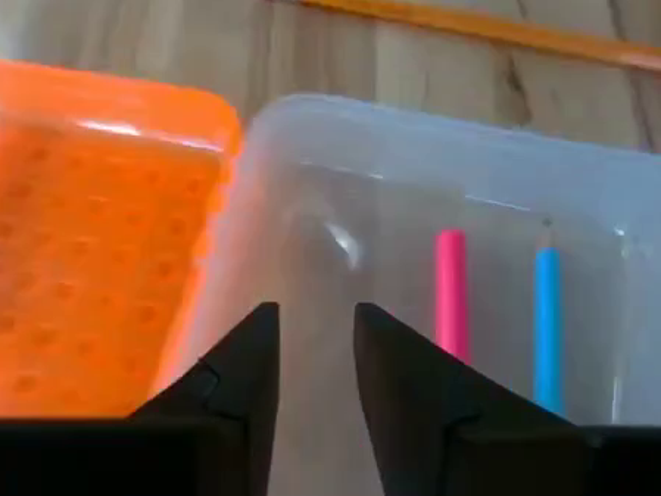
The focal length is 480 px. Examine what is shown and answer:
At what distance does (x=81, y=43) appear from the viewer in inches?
8.05

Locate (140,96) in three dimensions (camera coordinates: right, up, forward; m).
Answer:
(-0.068, 0.055, 0.165)

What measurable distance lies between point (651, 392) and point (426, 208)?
0.086 m

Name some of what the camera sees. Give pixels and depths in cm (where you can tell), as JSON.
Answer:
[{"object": "clear tray", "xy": [498, 256]}, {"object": "lid", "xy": [27, 256], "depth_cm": 17.3}, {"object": "pink pencil", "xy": [451, 295], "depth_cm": 15.7}]

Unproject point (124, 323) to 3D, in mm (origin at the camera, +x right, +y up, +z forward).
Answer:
(-73, -27, 162)

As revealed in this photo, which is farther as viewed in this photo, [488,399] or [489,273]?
[489,273]

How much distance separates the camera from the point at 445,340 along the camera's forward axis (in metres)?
0.153

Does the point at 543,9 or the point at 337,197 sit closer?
the point at 337,197

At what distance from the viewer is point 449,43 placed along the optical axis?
19.1cm

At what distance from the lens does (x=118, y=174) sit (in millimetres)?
179

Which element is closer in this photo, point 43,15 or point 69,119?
point 69,119

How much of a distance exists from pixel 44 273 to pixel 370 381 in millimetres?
140

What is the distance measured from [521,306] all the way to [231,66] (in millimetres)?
144

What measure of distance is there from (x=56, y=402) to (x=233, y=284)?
0.243 ft

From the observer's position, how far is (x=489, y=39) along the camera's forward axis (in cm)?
19.1

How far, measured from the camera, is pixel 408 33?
194mm

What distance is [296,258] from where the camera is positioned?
167 mm

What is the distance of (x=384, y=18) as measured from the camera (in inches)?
7.72
